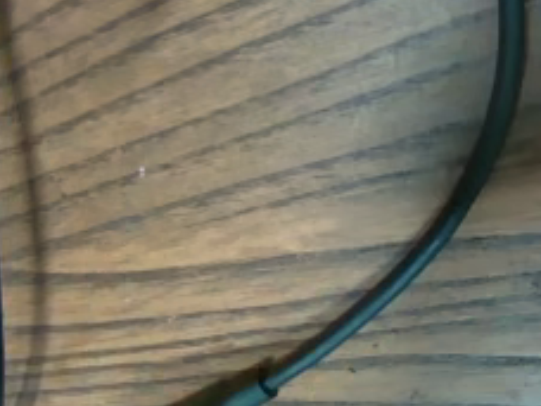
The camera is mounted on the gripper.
depth offset the point at <79, 162> relative to the point at <463, 198> - 0.034 meters
farther from viewpoint the point at <300, 179> vs the point at <81, 226> - The point at <81, 226>
closest between the point at <84, 369> and the point at <105, 10> - The point at <105, 10>
the point at <48, 70> depth estimate - 0.160 meters
spatial distance the point at <79, 162> to the point at <81, 226> - 0.014 meters
